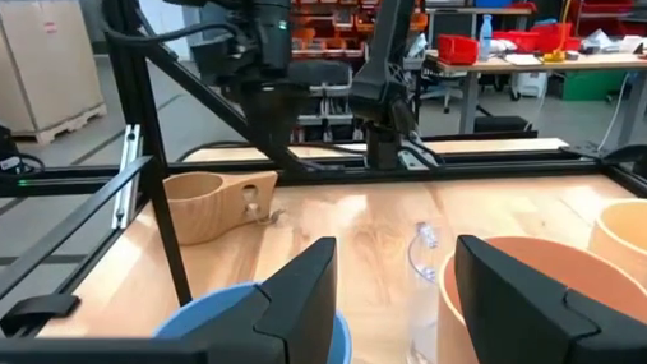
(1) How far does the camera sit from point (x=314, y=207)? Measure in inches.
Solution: 22.8 inches.
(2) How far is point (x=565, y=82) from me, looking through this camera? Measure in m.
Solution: 3.716 meters.
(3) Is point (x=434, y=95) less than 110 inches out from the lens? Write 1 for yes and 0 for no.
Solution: 0
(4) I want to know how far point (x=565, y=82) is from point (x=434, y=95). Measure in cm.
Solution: 126.8 centimeters.
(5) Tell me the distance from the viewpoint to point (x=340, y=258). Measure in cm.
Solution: 46.8 centimeters.
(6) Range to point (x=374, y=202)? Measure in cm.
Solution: 58.6 centimeters.
